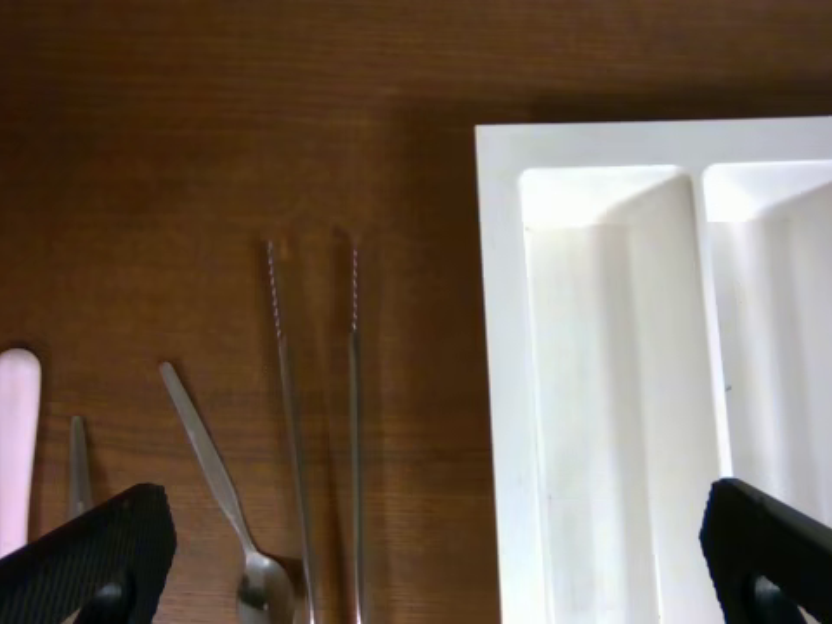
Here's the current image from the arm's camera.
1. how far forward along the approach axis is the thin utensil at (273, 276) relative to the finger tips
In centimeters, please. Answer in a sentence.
The fingertips would draw even with the thin utensil at (273, 276) after a forward move of 18.5 cm.
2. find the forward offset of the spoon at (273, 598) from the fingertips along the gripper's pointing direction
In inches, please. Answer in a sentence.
The forward offset of the spoon at (273, 598) from the gripper's fingertips along the gripper's pointing direction is 4.0 in.
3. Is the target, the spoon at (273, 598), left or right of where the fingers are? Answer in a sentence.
To reach the spoon at (273, 598), the hand has to go left.
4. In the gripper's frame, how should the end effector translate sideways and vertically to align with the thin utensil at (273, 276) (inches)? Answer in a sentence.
The sideways and vertical offset from the gripper's axis to the thin utensil at (273, 276) is 3.2 in to the left and 1.3 in down.
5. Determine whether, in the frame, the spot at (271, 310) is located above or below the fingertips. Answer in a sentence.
In the frame, the spot at (271, 310) is above the fingertips.
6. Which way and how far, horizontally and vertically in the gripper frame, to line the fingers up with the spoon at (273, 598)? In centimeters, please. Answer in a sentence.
To center the spoon at (273, 598) on the tool axis, the gripper moves 7.7 cm to the left and 15.7 cm down.
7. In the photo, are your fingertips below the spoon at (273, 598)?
No.
